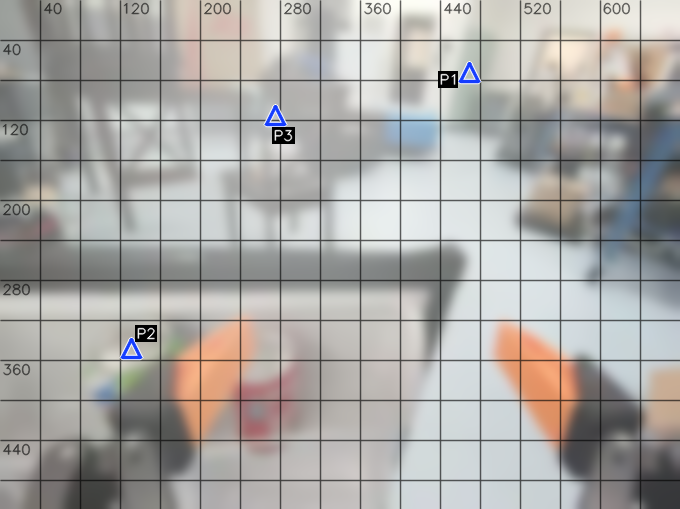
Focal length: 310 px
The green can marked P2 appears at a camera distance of 0.25 meters.
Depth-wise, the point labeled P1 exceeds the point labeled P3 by 4.35 meters.
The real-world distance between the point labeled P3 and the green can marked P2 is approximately 1.13 meters.
